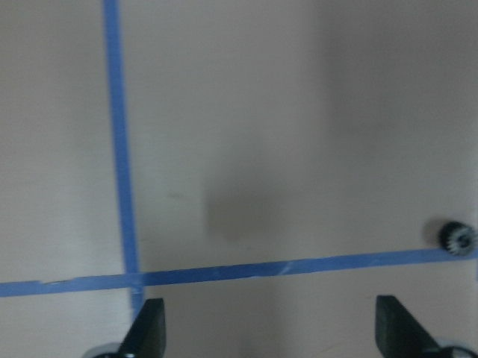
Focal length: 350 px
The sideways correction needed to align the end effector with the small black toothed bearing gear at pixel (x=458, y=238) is 0.137 m to the right.
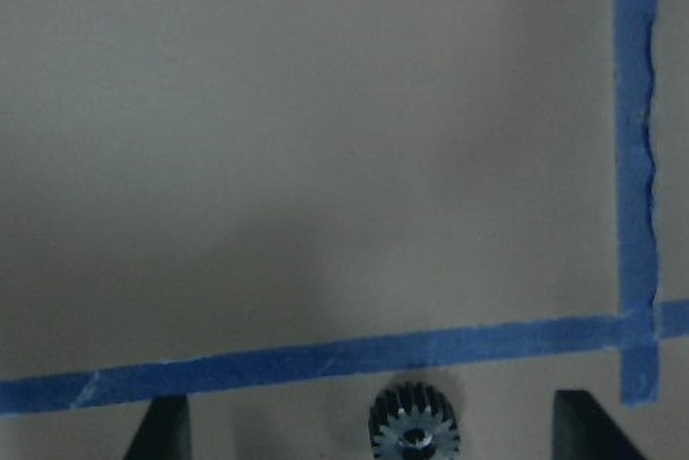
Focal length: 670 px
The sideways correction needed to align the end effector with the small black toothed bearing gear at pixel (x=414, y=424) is 0.011 m to the right.
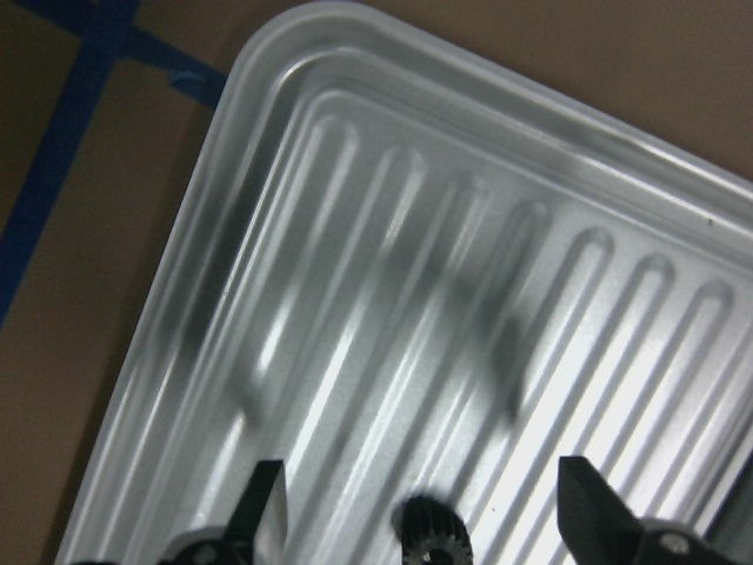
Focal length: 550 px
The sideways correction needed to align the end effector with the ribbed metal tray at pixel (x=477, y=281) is 0.017 m to the right.
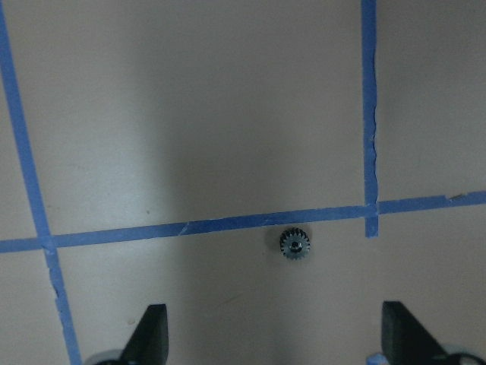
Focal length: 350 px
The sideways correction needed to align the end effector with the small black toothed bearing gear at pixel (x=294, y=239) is 0.022 m to the right.
